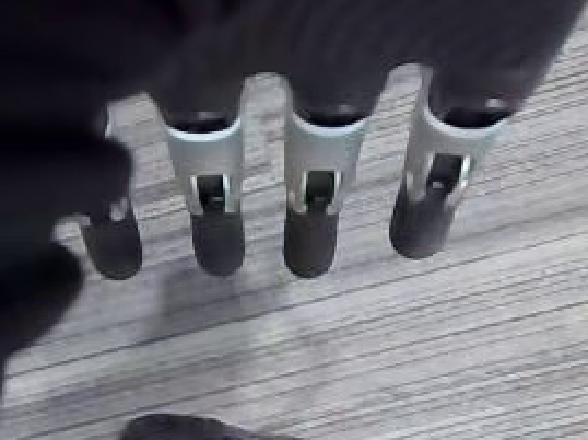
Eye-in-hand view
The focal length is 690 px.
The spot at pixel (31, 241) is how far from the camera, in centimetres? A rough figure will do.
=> 6
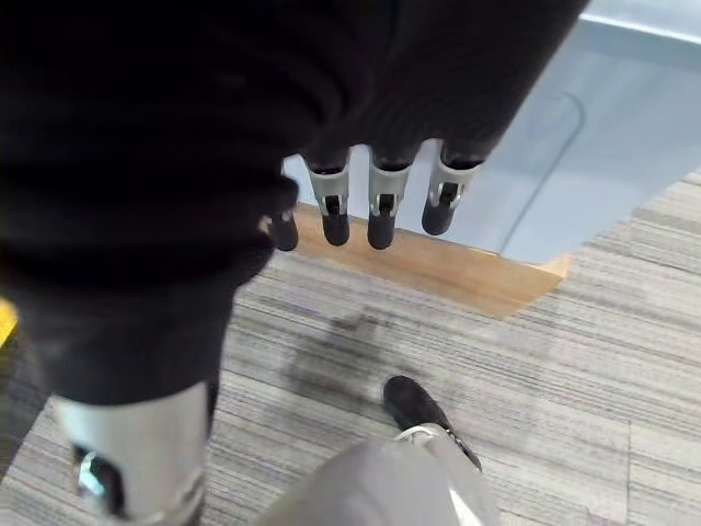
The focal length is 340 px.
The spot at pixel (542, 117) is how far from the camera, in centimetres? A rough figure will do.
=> 26
